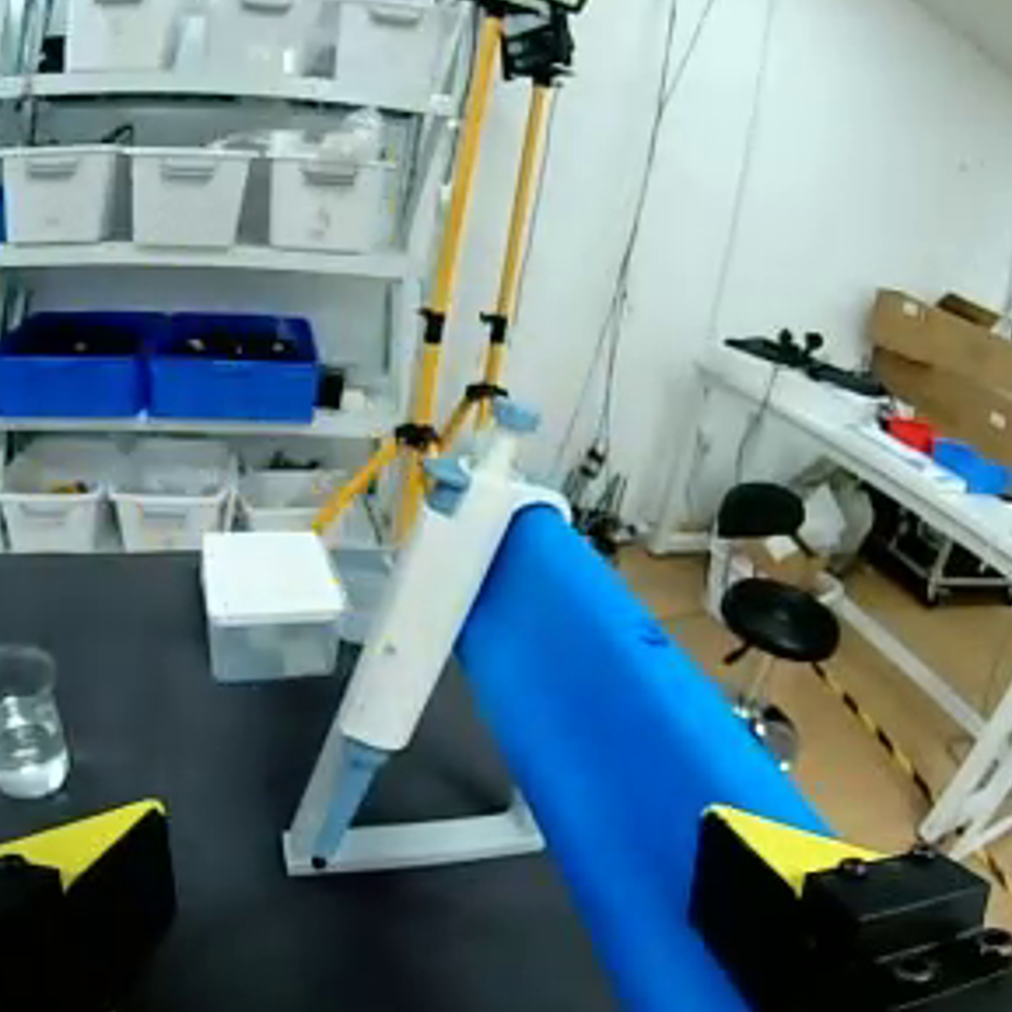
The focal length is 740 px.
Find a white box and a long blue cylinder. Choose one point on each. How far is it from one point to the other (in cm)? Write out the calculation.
White box: at (274, 590), depth ≈ 56.3 cm
Long blue cylinder: at (614, 789), depth ≈ 18.3 cm
Difference in the image plane ≈ 17.6 cm
Depth difference = 56.3 - 18.3 = 38.0 cm
Total distance = √(difference in the image plane² + depth difference²) = √(17.6² + 38.0²) = 41.9 cm
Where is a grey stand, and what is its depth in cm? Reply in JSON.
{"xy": [414, 831], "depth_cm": 43.5}
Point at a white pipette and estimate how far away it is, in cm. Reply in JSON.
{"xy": [414, 597], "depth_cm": 26.7}
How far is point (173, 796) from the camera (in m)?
0.444
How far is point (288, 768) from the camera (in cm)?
48.7
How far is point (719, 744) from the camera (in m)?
0.160
